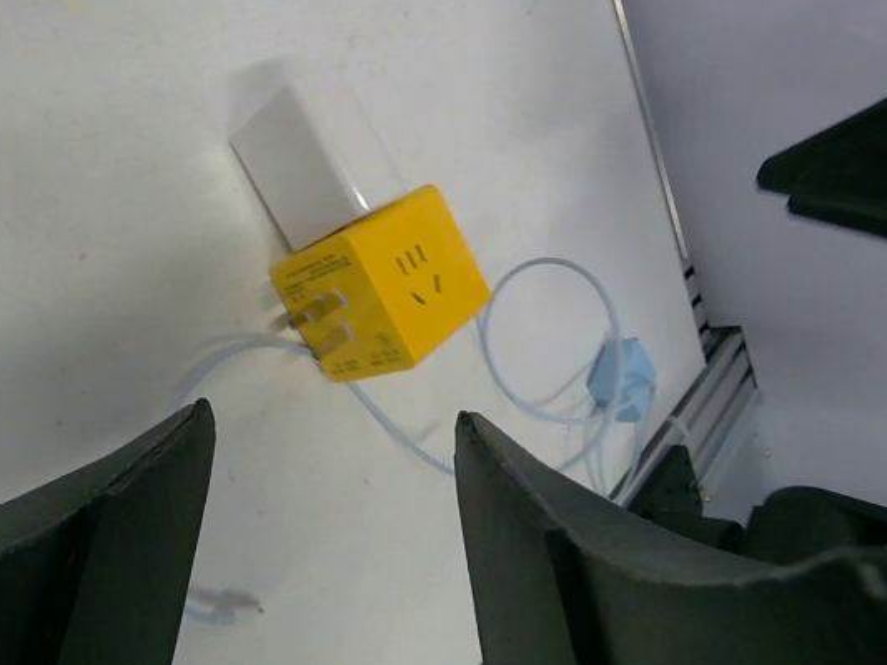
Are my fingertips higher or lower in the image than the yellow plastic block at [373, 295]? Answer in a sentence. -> The fingertips are lower in the image.
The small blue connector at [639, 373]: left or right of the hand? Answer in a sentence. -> To center on the small blue connector at [639, 373], the arm must translate right.
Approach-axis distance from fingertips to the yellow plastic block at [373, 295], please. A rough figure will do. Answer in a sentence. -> The fingertips would draw level with the yellow plastic block at [373, 295] after a forward move of 9 centimeters.
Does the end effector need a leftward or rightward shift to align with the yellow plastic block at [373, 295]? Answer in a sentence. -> From the hand's current position, the yellow plastic block at [373, 295] is to the right.
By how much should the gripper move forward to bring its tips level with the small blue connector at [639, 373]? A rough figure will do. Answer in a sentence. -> The along-axis distance from the fingertips to the small blue connector at [639, 373] works out to 19 centimeters.
